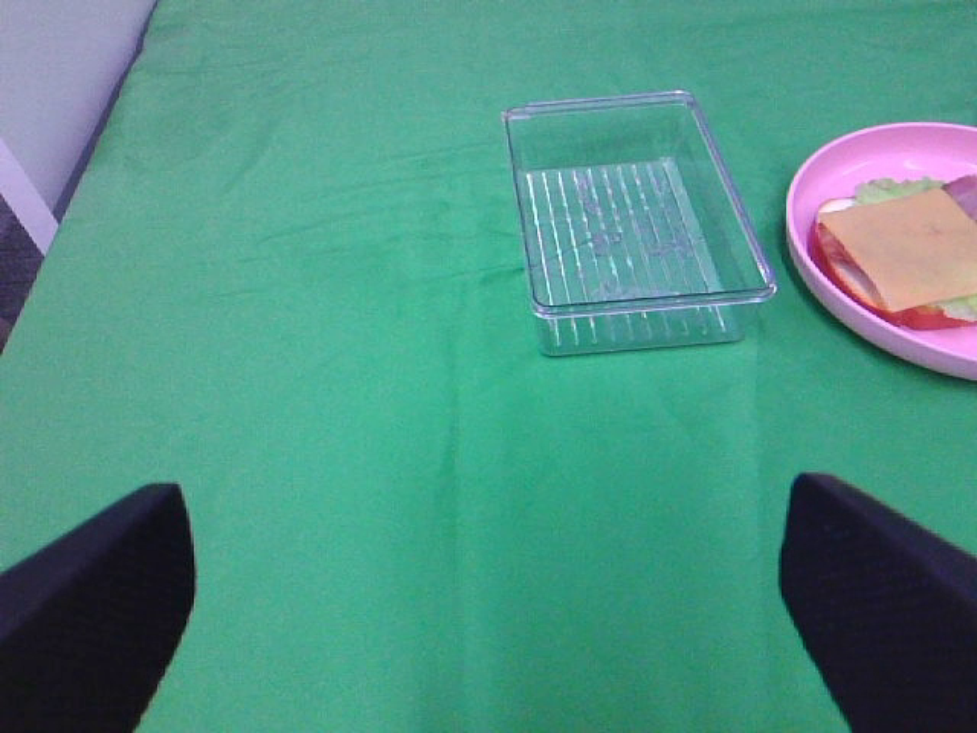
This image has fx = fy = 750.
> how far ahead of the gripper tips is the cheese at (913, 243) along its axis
About 33 cm along the axis.
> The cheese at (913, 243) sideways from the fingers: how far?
Around 26 cm right.
